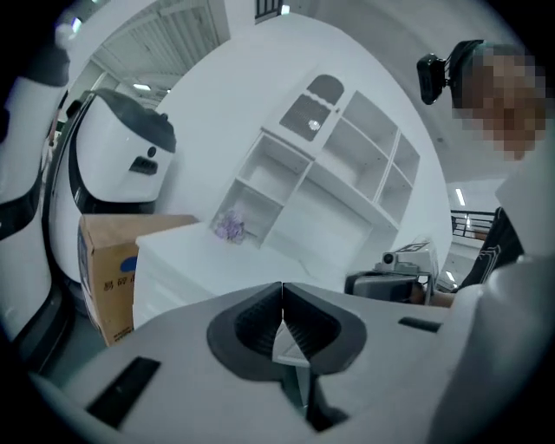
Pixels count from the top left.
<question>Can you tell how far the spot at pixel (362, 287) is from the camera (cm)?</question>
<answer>11 cm</answer>
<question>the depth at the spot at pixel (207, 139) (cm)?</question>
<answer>75 cm</answer>
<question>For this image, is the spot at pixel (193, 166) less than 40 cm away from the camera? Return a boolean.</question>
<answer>false</answer>
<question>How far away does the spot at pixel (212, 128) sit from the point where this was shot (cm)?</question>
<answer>74 cm</answer>
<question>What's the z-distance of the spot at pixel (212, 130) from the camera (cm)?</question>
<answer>74 cm</answer>
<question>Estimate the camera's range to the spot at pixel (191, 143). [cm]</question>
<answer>74 cm</answer>
